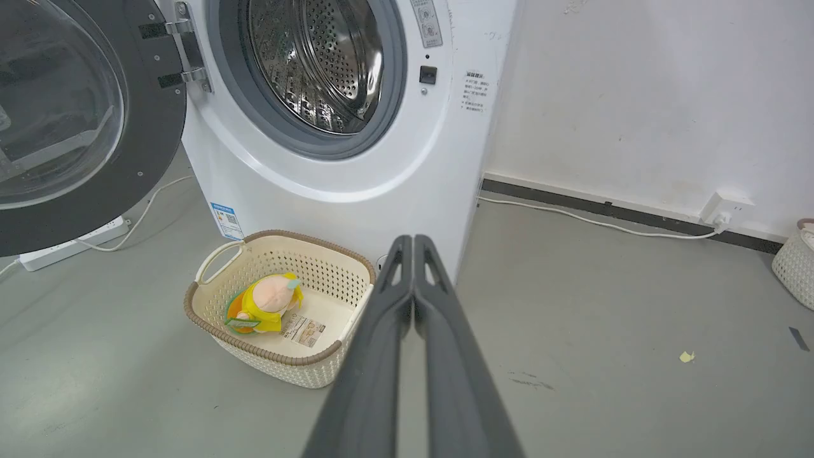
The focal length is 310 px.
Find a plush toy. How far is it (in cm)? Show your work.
Pixel: (272, 294)
Opposite edges: (252, 285), (284, 312)
Size in the image = sqrt((284 - 252)^2 + (312 - 285)^2) = 42 px
Actual size ≈ 7.7 cm
Distance from the camera = focal length * actual size / size in the image = 310 * 7.7 / 42 = 56.8 cm
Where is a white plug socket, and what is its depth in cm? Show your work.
Pixel: (730, 207)
Opposite edges: (723, 222), (733, 193)
Size in the image = sqrt((733 - 723)^2 + (222 - 193)^2) = 31 px
Actual size ≈ 8.3 cm
Distance from the camera = focal length * actual size / size in the image = 310 * 8.3 / 31 = 83.0 cm
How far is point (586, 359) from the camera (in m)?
0.63
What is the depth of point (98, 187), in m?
0.48
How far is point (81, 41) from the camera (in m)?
0.39
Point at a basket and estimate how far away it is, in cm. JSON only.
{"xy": [278, 252], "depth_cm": 67.6}
